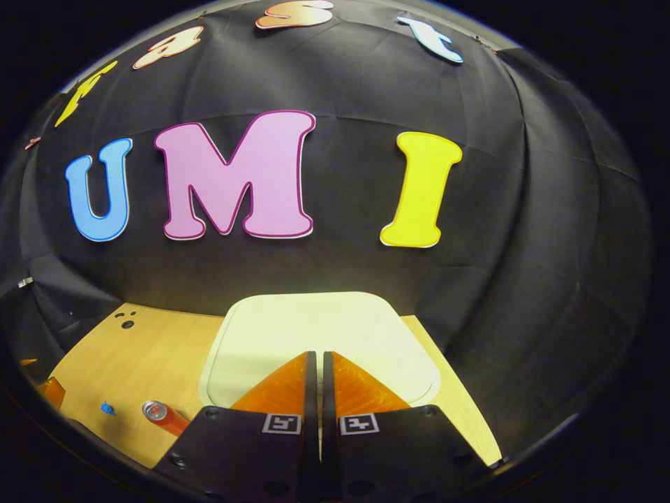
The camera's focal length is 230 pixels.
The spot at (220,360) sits 0.156 metres from the camera.
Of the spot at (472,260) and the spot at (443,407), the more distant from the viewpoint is the spot at (472,260).
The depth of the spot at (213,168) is 0.377 metres.
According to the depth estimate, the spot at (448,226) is 0.495 metres from the camera.
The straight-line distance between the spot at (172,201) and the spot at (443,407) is 0.780 metres.
